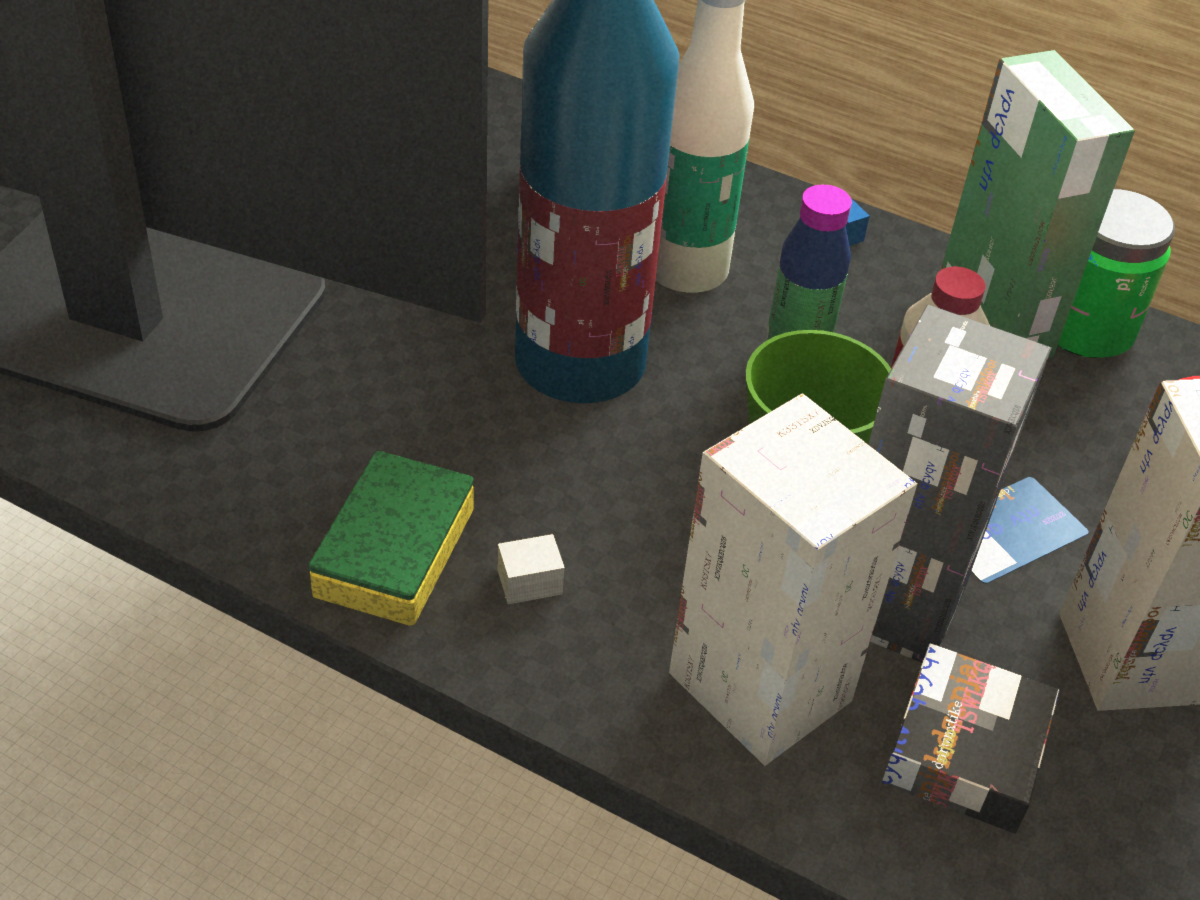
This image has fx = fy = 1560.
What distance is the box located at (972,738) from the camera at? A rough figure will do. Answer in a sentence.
The camera is 32 in from the box located at (972,738).
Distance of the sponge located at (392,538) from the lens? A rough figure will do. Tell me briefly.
Somewhere near 35 in.
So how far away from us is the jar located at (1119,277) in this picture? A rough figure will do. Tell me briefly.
40 in.
